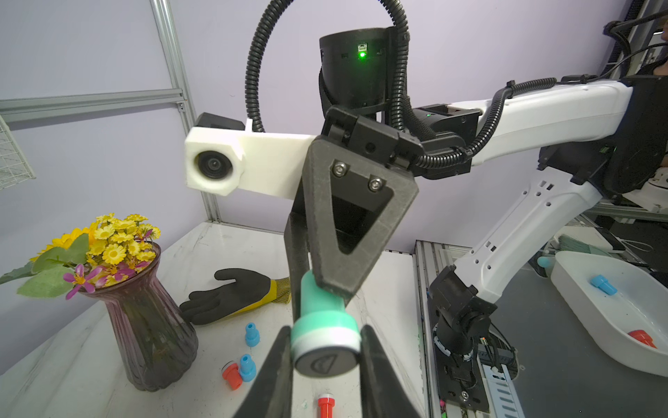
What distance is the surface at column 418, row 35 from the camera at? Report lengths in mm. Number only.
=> 509
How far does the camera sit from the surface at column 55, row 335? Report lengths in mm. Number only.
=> 467
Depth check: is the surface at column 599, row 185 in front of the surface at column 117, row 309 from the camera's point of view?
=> Yes
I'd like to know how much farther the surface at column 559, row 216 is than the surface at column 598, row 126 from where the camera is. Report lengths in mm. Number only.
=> 51
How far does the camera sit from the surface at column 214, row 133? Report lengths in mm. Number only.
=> 143
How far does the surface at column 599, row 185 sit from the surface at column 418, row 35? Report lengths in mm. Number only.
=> 418
